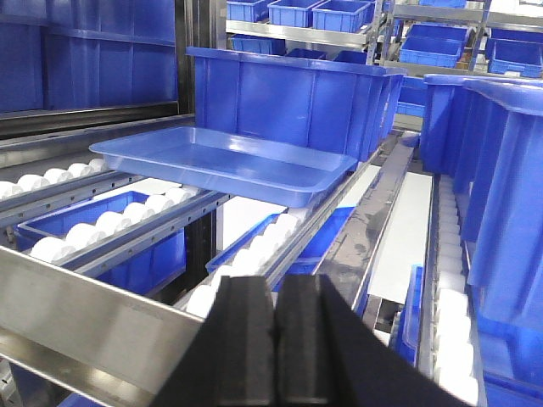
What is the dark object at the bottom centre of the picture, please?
The gripper's dark fingers
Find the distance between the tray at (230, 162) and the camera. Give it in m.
0.659 m
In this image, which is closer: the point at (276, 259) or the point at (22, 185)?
the point at (276, 259)
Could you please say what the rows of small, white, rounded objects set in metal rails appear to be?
Conveyor rollers
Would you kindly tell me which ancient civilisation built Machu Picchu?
The Inca
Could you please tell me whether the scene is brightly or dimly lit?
Brightly lit
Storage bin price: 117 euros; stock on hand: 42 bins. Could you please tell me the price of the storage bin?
117 euros
